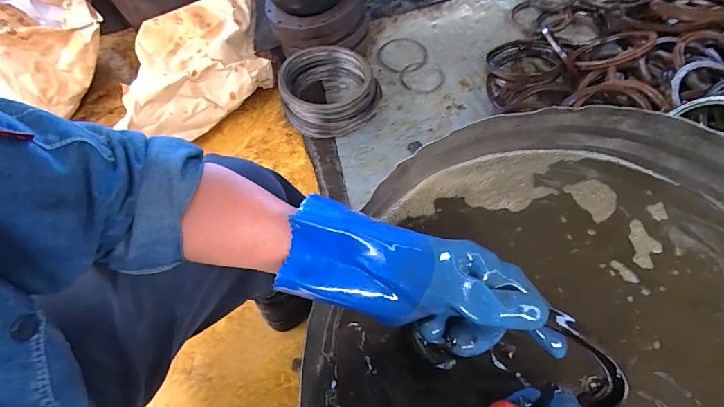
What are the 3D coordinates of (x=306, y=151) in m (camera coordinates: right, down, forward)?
(-0.131, -0.123, 0.931)

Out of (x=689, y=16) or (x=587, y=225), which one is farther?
(x=689, y=16)

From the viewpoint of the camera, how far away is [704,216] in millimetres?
494

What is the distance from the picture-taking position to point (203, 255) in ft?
1.053

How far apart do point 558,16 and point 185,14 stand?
98.9 centimetres

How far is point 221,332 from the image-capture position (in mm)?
769

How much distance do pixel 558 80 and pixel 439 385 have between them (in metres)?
0.826

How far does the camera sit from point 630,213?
495 mm

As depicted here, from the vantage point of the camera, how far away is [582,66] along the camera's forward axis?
3.006 feet

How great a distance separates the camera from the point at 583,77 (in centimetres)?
93.0

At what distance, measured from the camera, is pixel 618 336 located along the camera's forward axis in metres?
0.430

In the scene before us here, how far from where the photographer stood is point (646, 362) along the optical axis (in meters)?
0.415

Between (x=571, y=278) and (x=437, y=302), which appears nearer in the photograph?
(x=437, y=302)

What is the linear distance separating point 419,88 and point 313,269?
2.603ft

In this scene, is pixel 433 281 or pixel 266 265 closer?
pixel 433 281

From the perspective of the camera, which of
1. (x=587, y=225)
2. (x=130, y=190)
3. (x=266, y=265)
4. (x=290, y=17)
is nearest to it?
(x=130, y=190)

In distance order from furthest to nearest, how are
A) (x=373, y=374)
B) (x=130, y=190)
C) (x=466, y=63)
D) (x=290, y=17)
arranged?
1. (x=466, y=63)
2. (x=290, y=17)
3. (x=373, y=374)
4. (x=130, y=190)

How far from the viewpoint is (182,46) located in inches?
35.79

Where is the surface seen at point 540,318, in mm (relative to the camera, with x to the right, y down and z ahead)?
(129, 83, 282)

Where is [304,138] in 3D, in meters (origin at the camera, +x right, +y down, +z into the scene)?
(-0.137, -0.154, 0.928)

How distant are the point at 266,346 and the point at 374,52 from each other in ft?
2.583

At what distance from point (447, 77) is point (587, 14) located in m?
0.453

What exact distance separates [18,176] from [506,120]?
46.6cm
